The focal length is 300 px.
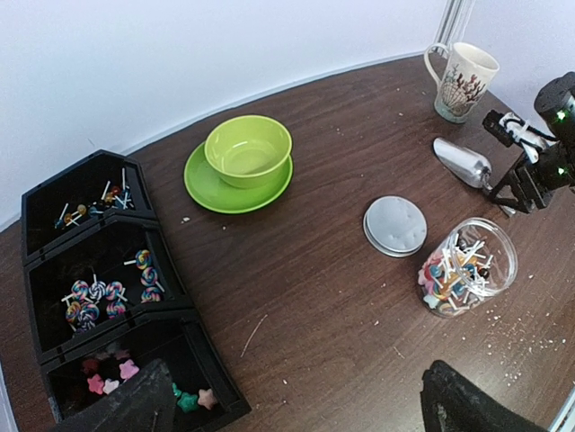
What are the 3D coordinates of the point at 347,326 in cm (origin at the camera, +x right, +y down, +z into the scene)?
(5.8, 11.3, 32.4)

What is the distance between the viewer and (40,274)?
0.267 metres

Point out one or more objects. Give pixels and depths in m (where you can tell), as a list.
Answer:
- open jar [467,270]
- black tray [99,232]: 0.288 m

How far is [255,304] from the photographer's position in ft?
1.091

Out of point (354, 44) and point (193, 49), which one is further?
point (354, 44)

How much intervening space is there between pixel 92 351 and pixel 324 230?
30.0cm

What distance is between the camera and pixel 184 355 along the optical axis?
0.295 meters

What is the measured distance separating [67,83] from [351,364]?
523 mm

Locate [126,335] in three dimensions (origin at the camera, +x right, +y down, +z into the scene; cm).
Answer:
(-15.7, 10.2, 23.9)

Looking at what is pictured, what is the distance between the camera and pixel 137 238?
33.4 centimetres

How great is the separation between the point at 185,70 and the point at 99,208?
0.252m

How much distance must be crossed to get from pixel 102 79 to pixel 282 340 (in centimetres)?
43.5

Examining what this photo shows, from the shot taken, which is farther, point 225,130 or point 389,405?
point 225,130

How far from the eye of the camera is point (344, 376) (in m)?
0.295

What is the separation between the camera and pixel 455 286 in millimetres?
284

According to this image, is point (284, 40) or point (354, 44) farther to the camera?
point (354, 44)

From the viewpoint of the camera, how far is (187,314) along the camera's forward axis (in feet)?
0.923

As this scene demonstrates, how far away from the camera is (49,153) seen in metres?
0.371
